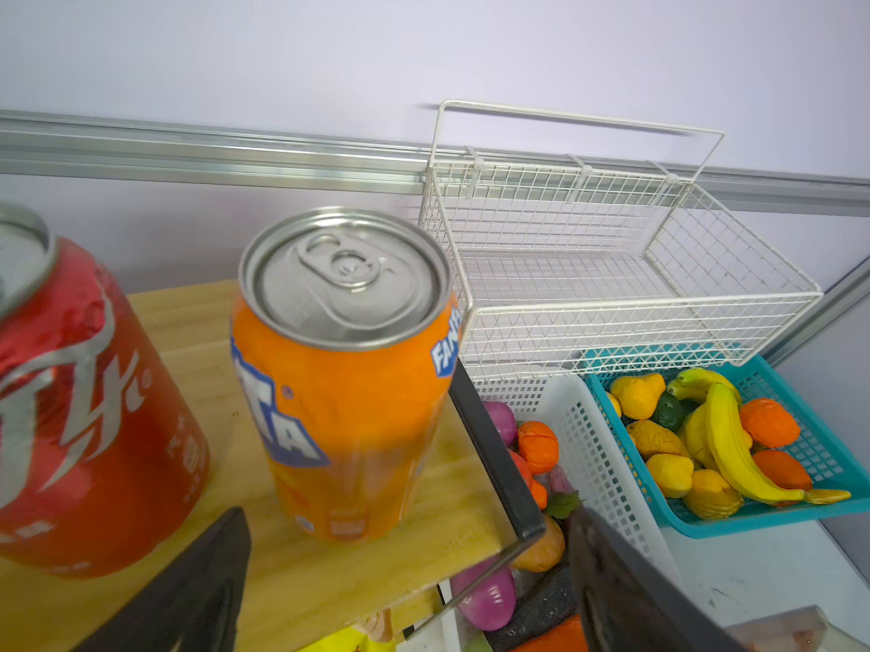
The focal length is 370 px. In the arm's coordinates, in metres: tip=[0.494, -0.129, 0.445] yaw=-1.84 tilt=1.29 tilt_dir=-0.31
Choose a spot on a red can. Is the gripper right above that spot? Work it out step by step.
Red can: at (31, 406)
Going straight down, the gripper lands at: (386, 607)
Error right in the image ≈ -0.087 m
Error up in the image ≈ 0.013 m
Image right, in the arm's axes = (cos(yaw), sin(yaw)) = (cos(-1.84), sin(-1.84)) = (-0.266, -0.964)
Image up, in the arm's axes = (-sin(yaw), cos(yaw)) = (0.964, -0.266)
Move = error right * image right + error up * image up = -0.087 * (-0.266, -0.964) + 0.013 * (0.964, -0.266) = (0.036, 0.080) m
New position = tip + move = (0.494, -0.129) + (0.036, 0.080) = (0.530, -0.049) m
Distance to move = sqrt(0.036^2 + 0.080^2) = 0.088 m
Lined up (within 0.02 m)? 0.088 >= 0.02, so no
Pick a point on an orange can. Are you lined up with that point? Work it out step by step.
Orange can: at (348, 383)
Going straight down, the gripper lands at: (386, 607)
Error right in the image ≈ -0.019 m
Error up in the image ≈ 0.017 m
Image right, in the arm's axes = (cos(yaw), sin(yaw)) = (cos(-1.84), sin(-1.84)) = (-0.266, -0.964)
Image up, in the arm's axes = (-sin(yaw), cos(yaw)) = (0.964, -0.266)
Move = error right * image right + error up * image up = -0.019 * (-0.266, -0.964) + 0.017 * (0.964, -0.266) = (0.021, 0.014) m
New position = tip + move = (0.494, -0.129) + (0.021, 0.014) = (0.515, -0.115) m
Distance to move = sqrt(0.021^2 + 0.014^2) = 0.025 m
Lined up (within 0.02 m)? 0.025 >= 0.02, so no
